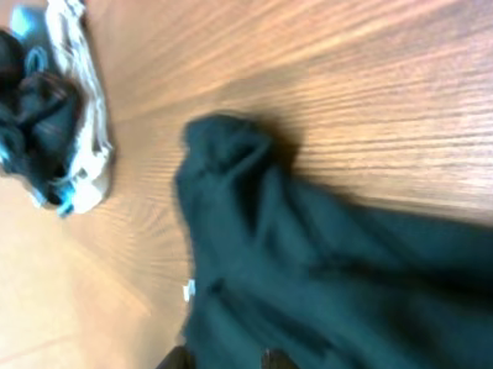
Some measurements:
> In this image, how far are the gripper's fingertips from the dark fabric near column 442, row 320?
Approx. 99 millimeters.
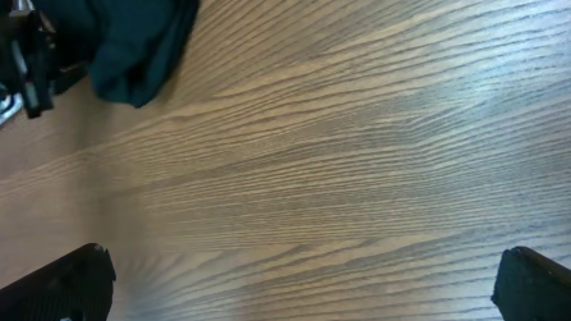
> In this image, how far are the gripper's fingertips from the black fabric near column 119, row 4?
Approx. 427 millimeters.
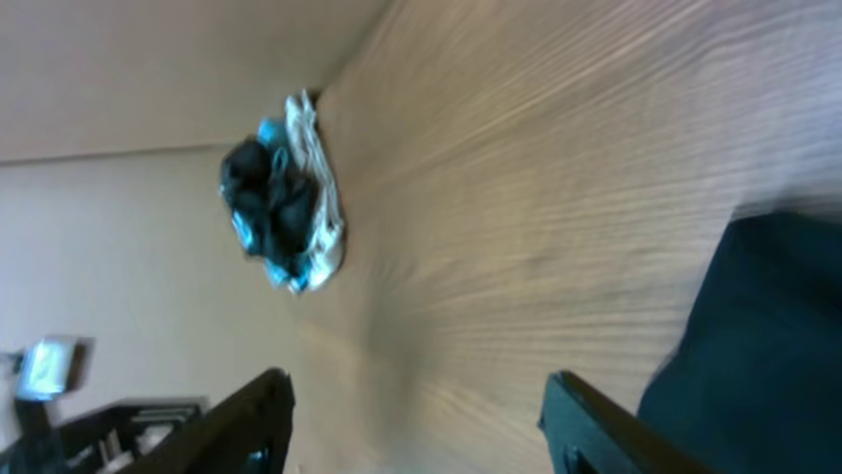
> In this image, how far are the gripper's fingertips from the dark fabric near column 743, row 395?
Approx. 170 millimeters.
